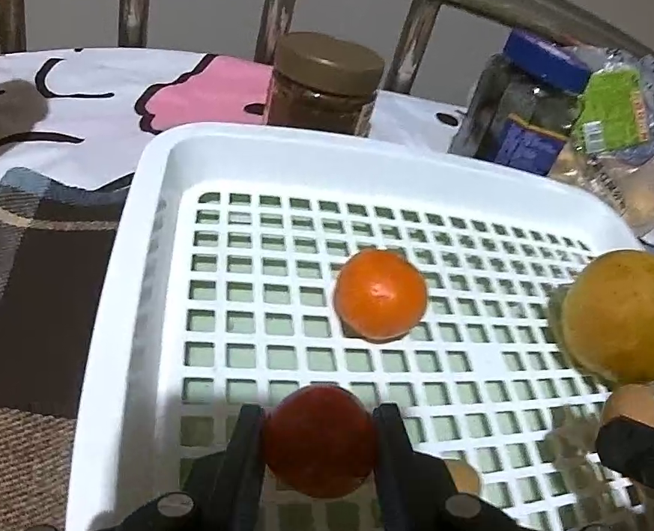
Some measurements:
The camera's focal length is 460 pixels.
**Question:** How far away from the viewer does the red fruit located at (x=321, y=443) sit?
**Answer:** About 10.1 cm

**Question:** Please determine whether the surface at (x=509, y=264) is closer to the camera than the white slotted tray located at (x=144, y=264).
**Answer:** No

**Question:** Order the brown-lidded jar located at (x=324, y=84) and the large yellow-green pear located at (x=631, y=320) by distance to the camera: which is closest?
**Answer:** The large yellow-green pear

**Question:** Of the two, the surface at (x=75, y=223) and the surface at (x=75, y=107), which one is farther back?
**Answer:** The surface at (x=75, y=107)

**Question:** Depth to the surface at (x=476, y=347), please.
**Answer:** About 20.1 cm

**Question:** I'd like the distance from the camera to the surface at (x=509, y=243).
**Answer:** About 26.6 cm

